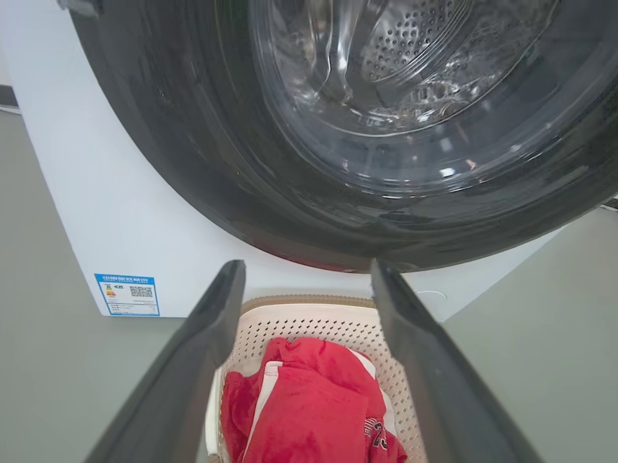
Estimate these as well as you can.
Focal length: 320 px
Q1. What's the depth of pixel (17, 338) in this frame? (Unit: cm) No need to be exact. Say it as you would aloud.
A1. Forty-three centimetres

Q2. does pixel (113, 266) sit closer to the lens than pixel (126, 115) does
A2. No

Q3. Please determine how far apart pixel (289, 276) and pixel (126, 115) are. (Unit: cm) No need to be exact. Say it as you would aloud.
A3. Twenty-seven centimetres

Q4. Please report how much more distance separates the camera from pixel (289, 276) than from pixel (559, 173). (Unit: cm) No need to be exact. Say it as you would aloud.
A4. Ten centimetres

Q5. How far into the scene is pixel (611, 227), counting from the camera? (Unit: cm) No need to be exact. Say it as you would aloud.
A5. One hundred twenty-seven centimetres

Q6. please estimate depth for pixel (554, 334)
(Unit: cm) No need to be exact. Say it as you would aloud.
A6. Seventy-five centimetres

